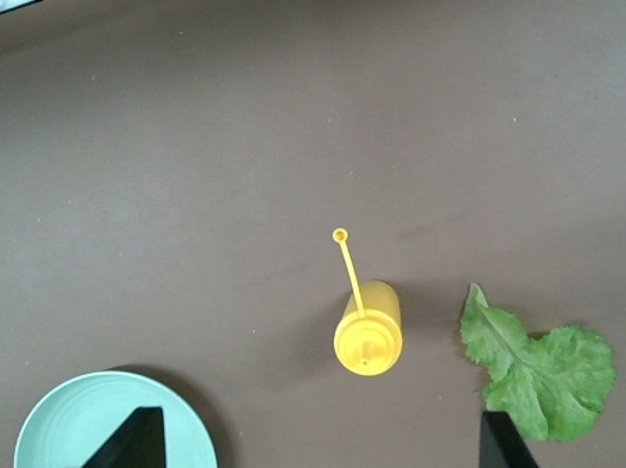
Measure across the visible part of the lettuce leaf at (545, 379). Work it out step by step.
True size ≈ 14.1 cm
Endpoints: (464, 346), (604, 403)
Size in pixels = sqrt((604 - 464)^2 + (403 - 346)^2) = 151 px
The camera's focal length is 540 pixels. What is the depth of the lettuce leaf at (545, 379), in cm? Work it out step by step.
Depth = focal length * true size / size in pixels = 540 * 14.1 / 151 = 50.4 cm
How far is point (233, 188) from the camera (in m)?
0.51
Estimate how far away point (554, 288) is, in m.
0.50
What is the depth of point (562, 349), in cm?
49.0
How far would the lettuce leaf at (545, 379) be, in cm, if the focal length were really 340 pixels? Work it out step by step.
Depth = focal length * true size / size in pixels = 340 * 14.1 / 151 = 31.7 cm
